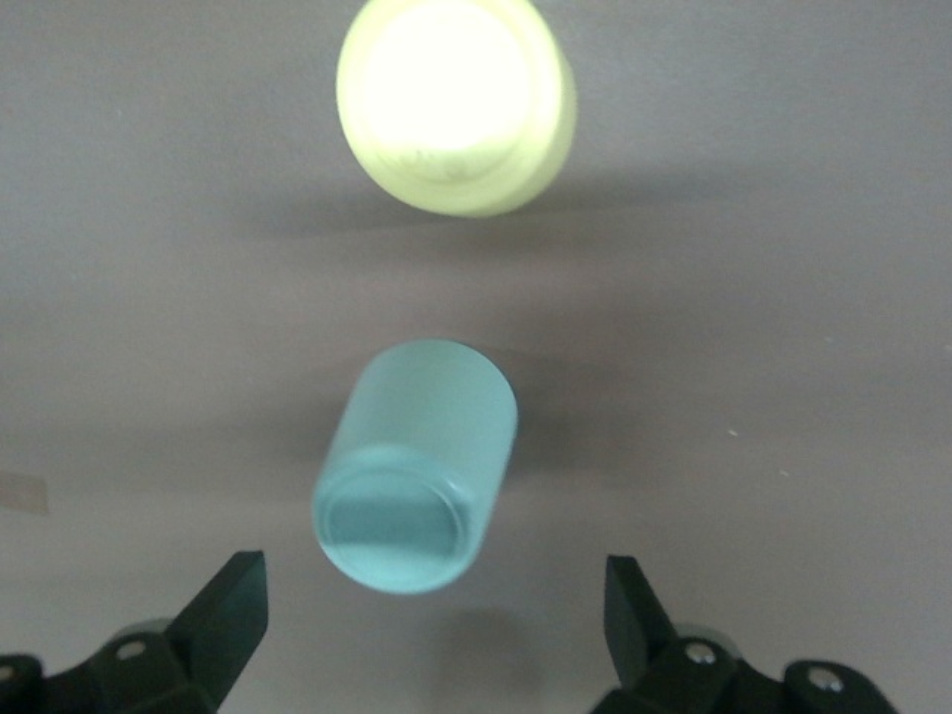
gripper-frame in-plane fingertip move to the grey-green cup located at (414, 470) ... 9 millimeters to the left, 25 millimeters up.
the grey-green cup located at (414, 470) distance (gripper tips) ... 29 millimeters.
